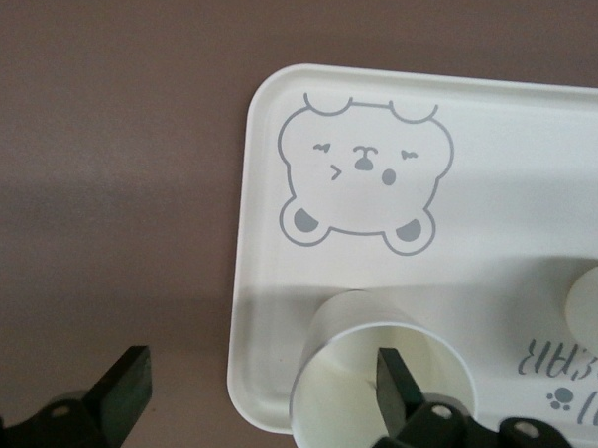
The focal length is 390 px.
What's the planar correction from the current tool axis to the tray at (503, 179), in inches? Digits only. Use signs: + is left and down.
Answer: -5.4, -3.2
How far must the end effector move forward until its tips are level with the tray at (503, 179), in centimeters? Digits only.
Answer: 7.0
